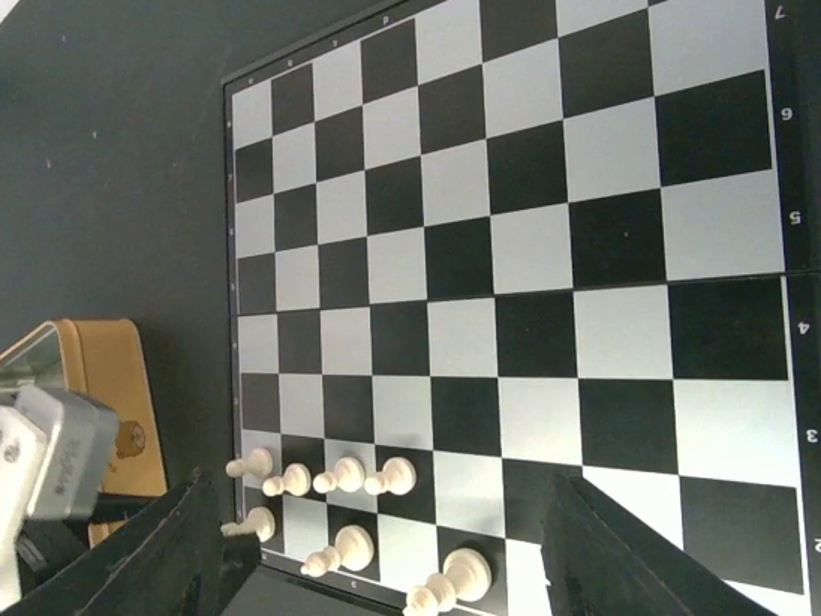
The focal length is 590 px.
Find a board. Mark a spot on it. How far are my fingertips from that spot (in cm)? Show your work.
Where the fingertips would meet: at (381, 510), depth ≈ 9.6 cm
Board: at (525, 260), depth ≈ 22.6 cm
Ahead = object depth - fingertip depth = 22.6 - 9.6 = 13.0 cm
Right of the fingertips ≈ 5.9 cm
Down from the fingertips ≈ -5.1 cm
Distance = √(ahead² + right² + down²) = √(13.0² + 5.9² + (-5.1)²) = 15.2 cm
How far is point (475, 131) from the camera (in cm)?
24.0
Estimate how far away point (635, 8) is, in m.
0.202
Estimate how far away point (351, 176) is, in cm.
28.1
